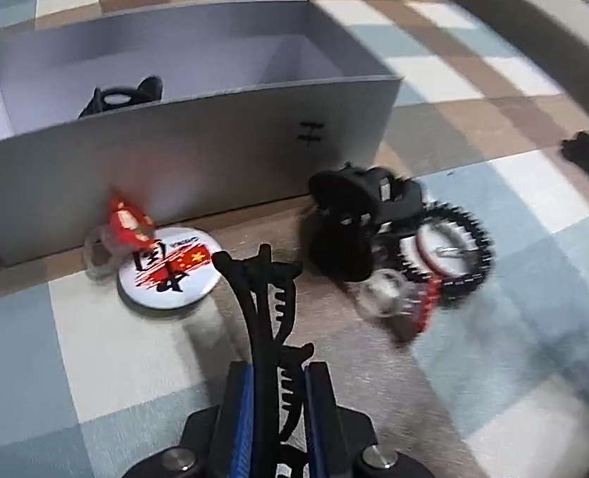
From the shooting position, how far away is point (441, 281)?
177 millimetres

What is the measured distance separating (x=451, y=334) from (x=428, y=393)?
0.101 feet

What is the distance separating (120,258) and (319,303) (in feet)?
0.28

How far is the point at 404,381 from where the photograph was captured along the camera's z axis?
0.16 metres

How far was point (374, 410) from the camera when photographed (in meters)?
0.15

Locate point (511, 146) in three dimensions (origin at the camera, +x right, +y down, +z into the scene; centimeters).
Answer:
(15.4, -6.8, 27.6)

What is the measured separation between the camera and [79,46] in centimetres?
19.0

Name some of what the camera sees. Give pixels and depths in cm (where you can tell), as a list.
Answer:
- black bead bracelet (449, 246)
- long black toothed hair clip (270, 345): 13.1 cm
- small red charm (129, 225): 15.9 cm
- round white badge (168, 274): 16.3 cm
- grey open box (206, 155): 16.5 cm

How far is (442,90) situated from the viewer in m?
0.31

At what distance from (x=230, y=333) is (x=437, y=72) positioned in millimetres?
277

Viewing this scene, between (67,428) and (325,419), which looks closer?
(325,419)

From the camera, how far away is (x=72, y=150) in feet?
0.45

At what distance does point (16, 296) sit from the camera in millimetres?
153

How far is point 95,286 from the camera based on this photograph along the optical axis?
163 millimetres

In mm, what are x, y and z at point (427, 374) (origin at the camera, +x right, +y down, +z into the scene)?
(53, 53, 160)

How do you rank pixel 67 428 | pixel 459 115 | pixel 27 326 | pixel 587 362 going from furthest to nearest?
pixel 459 115
pixel 587 362
pixel 27 326
pixel 67 428

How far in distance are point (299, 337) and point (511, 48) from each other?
43.1cm

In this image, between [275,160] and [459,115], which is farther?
[459,115]
